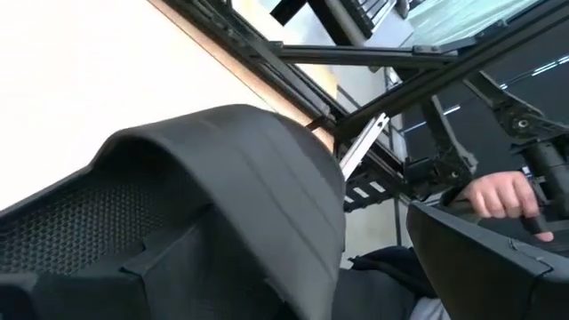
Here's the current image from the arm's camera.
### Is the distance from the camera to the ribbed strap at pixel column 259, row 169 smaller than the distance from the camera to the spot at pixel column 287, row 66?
yes

